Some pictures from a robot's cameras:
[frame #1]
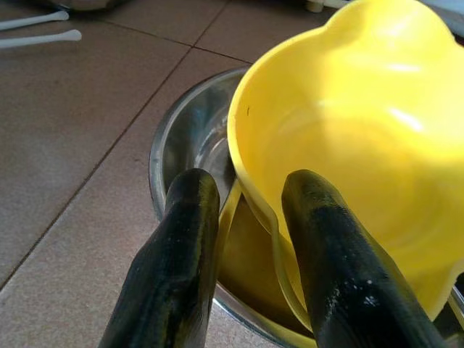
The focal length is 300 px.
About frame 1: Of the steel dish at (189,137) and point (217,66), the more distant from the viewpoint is point (217,66).
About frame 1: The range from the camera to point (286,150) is 16.3 centimeters.
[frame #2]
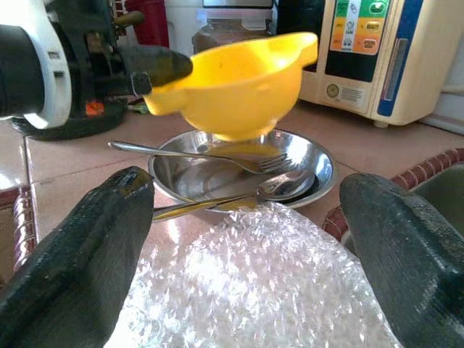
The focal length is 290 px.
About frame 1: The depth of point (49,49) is 21.7 centimeters.
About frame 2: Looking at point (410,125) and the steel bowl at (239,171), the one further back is point (410,125).
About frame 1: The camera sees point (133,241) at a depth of 13.7 centimeters.
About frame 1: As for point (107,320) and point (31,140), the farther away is point (31,140).
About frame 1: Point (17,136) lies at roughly 16.7 centimeters from the camera.
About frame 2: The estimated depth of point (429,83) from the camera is 34.9 centimeters.
